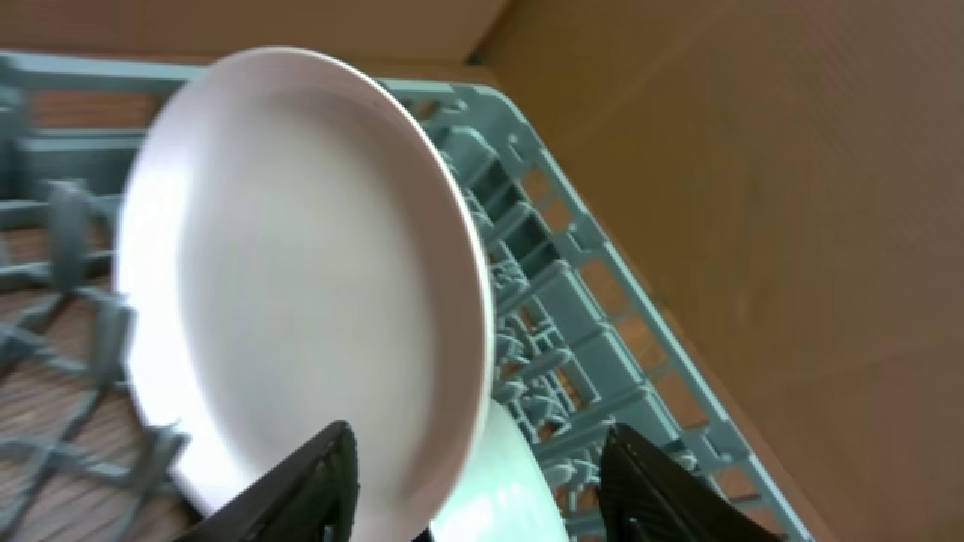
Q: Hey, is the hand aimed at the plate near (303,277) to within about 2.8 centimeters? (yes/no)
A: No
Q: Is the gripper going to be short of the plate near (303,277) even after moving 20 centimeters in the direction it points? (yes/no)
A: No
